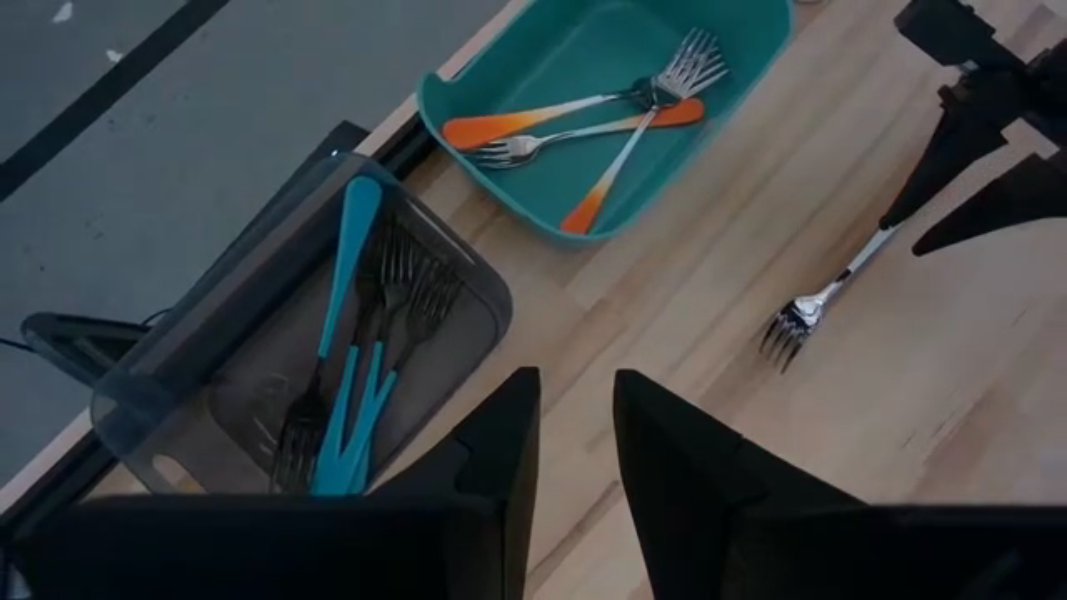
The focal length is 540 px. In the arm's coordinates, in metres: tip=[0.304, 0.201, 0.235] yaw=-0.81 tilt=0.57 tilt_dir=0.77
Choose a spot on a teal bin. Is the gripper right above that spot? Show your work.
Teal bin: at (561, 184)
Where the gripper would land: (556, 420)
Offset right in the picture ≈ 0.004 m
Offset up in the picture ≈ 0.158 m
Picture right, in the arm's axes = (cos(yaw), sin(yaw)) = (cos(-0.81), sin(-0.81)) = (0.689, -0.724)
Picture up, in the arm's axes = (-sin(yaw), cos(yaw)) = (0.724, 0.689)
Move = offset right × picture right + offset up × picture up = 0.004 × (0.689, -0.724) + 0.158 × (0.724, 0.689) = (0.117, 0.106) m
Goal = tip + move = (0.304, 0.201) + (0.117, 0.106) = (0.421, 0.307) m
Length of the move = √(0.117² + 0.106²) = 0.158 m
Lined up (within 0.02 m)? 0.158 ≥ 0.02, so no
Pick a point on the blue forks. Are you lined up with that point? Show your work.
Blue forks: at (344, 394)
Where the gripper would land: (556, 420)
Offset right in the picture ≈ -0.133 m
Offset up in the picture ≈ 0.015 m
Picture right, in the arm's axes = (cos(yaw), sin(yaw)) = (cos(-0.81), sin(-0.81)) = (0.689, -0.724)
Picture up, in the arm's axes = (-sin(yaw), cos(yaw)) = (0.724, 0.689)
Move = offset right × picture right + offset up × picture up = -0.133 × (0.689, -0.724) + 0.015 × (0.724, 0.689) = (-0.081, 0.107) m
Goal = tip + move = (0.304, 0.201) + (-0.081, 0.107) = (0.223, 0.308) m
Length of the move = √((-0.081)² + 0.107²) = 0.134 m
Lined up (within 0.02 m)? 0.134 ≥ 0.02, so no
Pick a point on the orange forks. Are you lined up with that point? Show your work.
Orange forks: at (537, 117)
Where the gripper would land: (556, 420)
Offset right in the picture ≈ -0.012 m
Offset up in the picture ≈ 0.188 m
Picture right, in the arm's axes = (cos(yaw), sin(yaw)) = (cos(-0.81), sin(-0.81)) = (0.689, -0.724)
Picture up, in the arm's axes = (-sin(yaw), cos(yaw)) = (0.724, 0.689)
Move = offset right × picture right + offset up × picture up = -0.012 × (0.689, -0.724) + 0.188 × (0.724, 0.689) = (0.128, 0.138) m
Goal = tip + move = (0.304, 0.201) + (0.128, 0.138) = (0.432, 0.339) m
Length of the move = √(0.128² + 0.138²) = 0.188 m
Lined up (within 0.02 m)? 0.188 ≥ 0.02, so no
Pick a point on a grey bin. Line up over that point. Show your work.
Grey bin: at (219, 360)
Where the gripper would land: (556, 420)
Offset right in the picture ≈ -0.214 m
Offset up in the picture ≈ 0.036 m
Picture right, in the arm's axes = (cos(yaw), sin(yaw)) = (cos(-0.81), sin(-0.81)) = (0.689, -0.724)
Picture up, in the arm's axes = (-sin(yaw), cos(yaw)) = (0.724, 0.689)
Move = offset right × picture right + offset up × picture up = -0.214 × (0.689, -0.724) + 0.036 × (0.724, 0.689) = (-0.121, 0.180) m
Goal = tip + move = (0.304, 0.201) + (-0.121, 0.180) = (0.183, 0.381) m
Length of the move = √((-0.121)² + 0.180²) = 0.217 m
Lined up already (within 0.02 m)? 0.217 ≥ 0.02, so no
